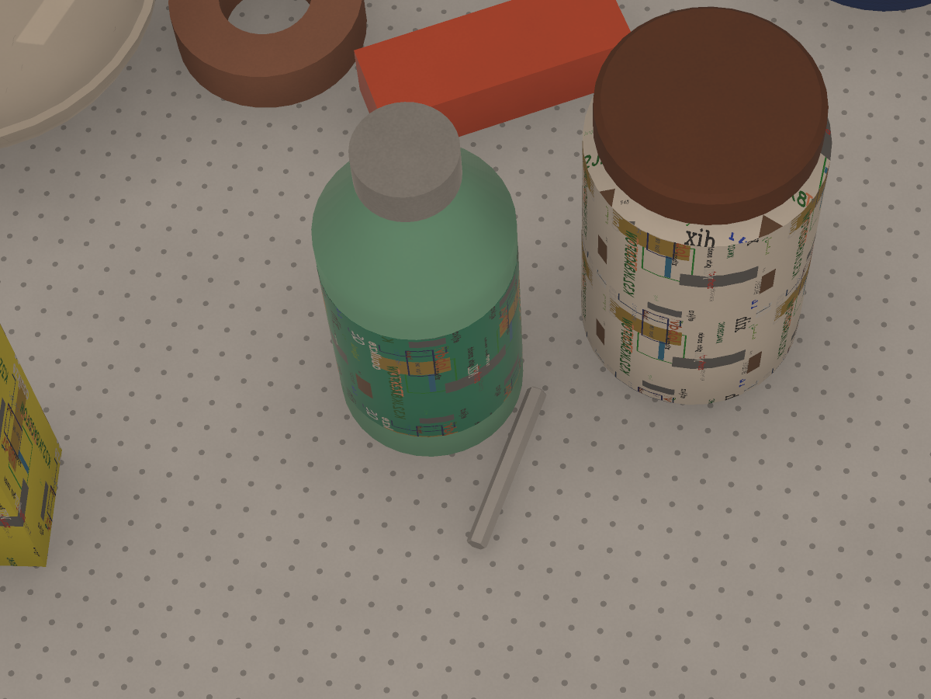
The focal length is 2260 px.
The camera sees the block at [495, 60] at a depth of 749mm.
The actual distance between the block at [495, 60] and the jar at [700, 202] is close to 164mm.
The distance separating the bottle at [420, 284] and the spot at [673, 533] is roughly 130mm.
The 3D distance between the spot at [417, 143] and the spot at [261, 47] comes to 173mm.
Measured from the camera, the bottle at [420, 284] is 622mm away.
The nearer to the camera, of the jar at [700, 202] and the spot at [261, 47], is the jar at [700, 202].
